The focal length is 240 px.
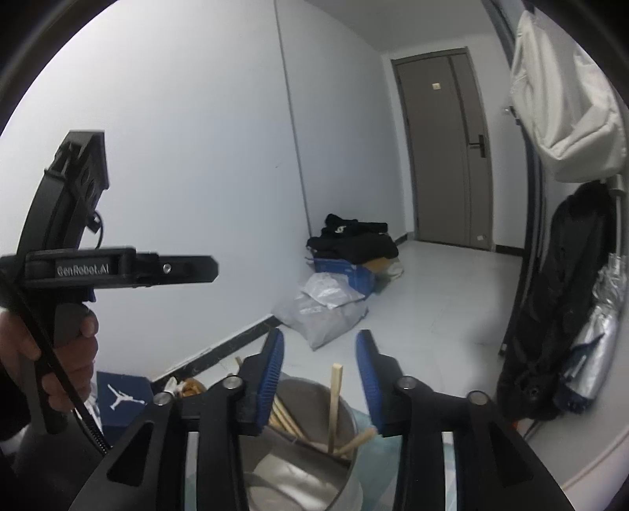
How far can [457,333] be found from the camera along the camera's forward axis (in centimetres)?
102.4

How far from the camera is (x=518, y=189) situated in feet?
4.968

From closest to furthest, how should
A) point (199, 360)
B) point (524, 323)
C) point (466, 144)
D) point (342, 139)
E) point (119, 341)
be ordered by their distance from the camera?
point (524, 323) → point (119, 341) → point (199, 360) → point (342, 139) → point (466, 144)

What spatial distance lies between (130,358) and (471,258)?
245.7 centimetres

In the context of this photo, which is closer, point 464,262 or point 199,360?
point 199,360

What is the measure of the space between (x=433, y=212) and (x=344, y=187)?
1.149m

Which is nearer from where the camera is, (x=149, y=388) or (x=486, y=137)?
(x=149, y=388)

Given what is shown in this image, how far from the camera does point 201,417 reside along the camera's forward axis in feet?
0.198

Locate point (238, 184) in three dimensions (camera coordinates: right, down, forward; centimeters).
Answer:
(-38.8, -41.0, 103.4)

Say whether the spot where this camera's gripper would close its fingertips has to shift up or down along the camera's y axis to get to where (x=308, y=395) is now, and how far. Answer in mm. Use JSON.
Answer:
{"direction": "down", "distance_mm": 65}

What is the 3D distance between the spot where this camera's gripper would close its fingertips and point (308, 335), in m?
1.001

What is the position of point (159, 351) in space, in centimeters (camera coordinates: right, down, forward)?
(-72.3, 35.3, 86.1)

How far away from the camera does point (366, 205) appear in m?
1.841

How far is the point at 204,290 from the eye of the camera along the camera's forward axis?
100.4 centimetres

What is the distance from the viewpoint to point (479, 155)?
1.660 m

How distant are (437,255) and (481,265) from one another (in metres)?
0.441

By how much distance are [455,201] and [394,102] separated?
1.174 meters

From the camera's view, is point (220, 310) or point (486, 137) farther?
point (486, 137)

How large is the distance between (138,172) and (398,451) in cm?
112.3

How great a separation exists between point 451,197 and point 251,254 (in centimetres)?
193.5

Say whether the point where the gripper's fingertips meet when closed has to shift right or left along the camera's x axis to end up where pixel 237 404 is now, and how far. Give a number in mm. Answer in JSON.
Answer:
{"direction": "left", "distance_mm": 30}

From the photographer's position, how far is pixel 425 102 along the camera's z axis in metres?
1.755

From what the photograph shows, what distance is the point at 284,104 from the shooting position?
1.107 m

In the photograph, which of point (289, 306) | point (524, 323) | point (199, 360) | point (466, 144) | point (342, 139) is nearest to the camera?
point (524, 323)

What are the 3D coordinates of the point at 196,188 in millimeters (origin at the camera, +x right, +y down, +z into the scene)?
(-534, -356, 890)

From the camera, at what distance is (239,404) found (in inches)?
2.76

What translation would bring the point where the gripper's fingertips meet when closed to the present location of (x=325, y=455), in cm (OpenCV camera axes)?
(0.1, 10.0, 1.4)
